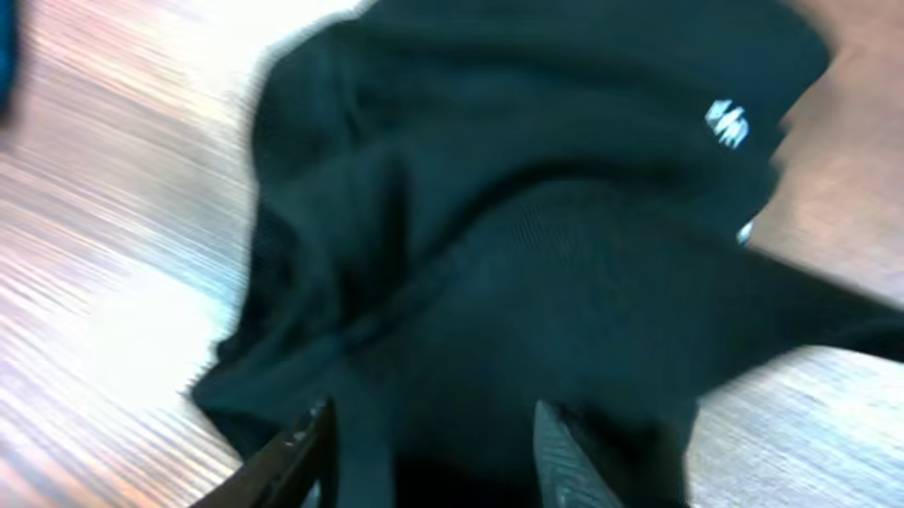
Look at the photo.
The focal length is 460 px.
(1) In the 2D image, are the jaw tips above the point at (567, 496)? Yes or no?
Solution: yes
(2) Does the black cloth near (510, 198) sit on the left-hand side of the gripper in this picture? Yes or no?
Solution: no
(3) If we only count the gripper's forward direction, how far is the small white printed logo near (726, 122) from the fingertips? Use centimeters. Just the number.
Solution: 7.2
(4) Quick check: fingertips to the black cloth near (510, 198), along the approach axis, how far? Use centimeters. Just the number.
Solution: 8.2
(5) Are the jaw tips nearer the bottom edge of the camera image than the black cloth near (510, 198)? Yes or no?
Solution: yes
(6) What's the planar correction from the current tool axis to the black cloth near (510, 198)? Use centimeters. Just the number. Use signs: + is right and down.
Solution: (2.2, -2.2)
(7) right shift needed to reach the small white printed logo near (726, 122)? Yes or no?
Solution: yes
